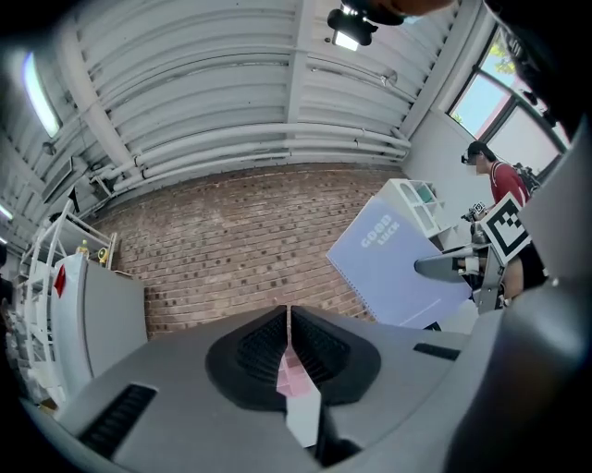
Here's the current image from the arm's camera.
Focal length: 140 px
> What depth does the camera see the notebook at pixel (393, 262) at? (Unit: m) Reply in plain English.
The camera sees the notebook at pixel (393, 262) at a depth of 0.234 meters.
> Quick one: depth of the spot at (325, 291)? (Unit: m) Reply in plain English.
The spot at (325, 291) sits 0.964 meters from the camera.
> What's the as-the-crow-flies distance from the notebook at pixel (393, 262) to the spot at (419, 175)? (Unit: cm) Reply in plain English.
The actual distance between the notebook at pixel (393, 262) and the spot at (419, 175) is close to 260.9 centimeters.
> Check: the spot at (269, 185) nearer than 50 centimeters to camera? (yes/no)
No.
